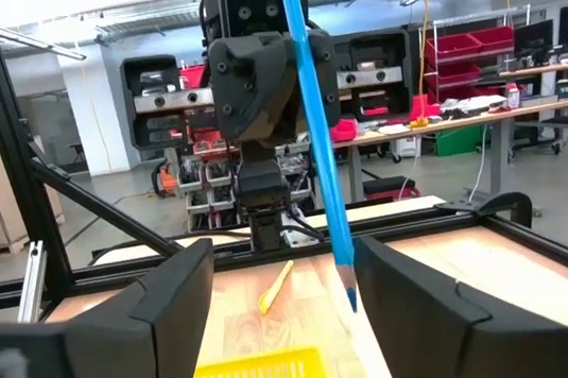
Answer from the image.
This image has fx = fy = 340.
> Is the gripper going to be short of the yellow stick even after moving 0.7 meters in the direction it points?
no
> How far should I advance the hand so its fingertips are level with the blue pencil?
0.015 meters
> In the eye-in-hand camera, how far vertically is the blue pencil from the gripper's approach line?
up: 0.009 meters
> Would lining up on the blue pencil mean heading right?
yes
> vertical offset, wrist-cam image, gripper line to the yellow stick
down: 0.246 meters
